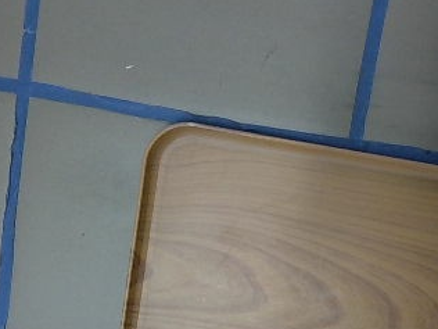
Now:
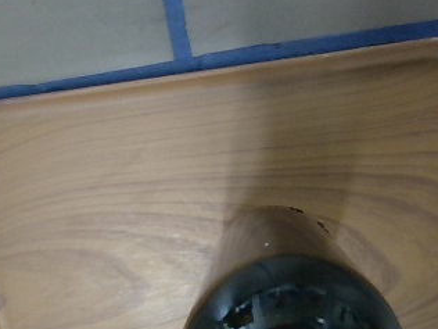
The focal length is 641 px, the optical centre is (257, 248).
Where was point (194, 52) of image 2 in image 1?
[365, 137]
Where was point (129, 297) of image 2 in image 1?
[248, 302]
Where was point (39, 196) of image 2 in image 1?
[210, 204]
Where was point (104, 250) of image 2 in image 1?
[243, 260]
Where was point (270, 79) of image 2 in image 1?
[414, 175]
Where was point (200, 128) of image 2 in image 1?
[349, 193]
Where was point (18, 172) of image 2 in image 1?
[202, 181]
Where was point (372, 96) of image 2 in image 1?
out of view
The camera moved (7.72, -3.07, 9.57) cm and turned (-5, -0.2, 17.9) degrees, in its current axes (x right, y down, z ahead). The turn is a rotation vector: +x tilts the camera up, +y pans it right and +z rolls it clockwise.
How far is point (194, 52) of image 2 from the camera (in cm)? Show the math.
Match in image 1: (365, 137)
Lens distortion: small
Without the rotation = (365, 137) rotated by (5, 0.2, -17.9) degrees = (321, 50)
Disparity in x = 321 − 194 = 127 px
Pixels from centre = 321 − 257 = 64 px
Depth = (focal length × move right − pixels from centre × move ahead) ÷ disparity = (641 × 7.72 − 64 × 9.57) ÷ 127 = (4948.52 − 612.48) ÷ 127 = 4336.04 ÷ 127 = 34.1 cm
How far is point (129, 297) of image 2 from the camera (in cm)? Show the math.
Match in image 1: (248, 302)
Lens distortion: small
Without the rotation = (248, 302) rotated by (5, 0.2, -17.9) degrees = (259, 247)
Disparity in x = 259 − 129 = 130 px
Pixels from centre = 259 − 257 = 2 px
Depth = (focal length × move right − pixels from centre × move ahead) ÷ disparity = (641 × 7.72 − 2 × 9.57) ÷ 130 = (4948.52 − 19.14) ÷ 130 = 4929.38 ÷ 130 = 37.9 cm
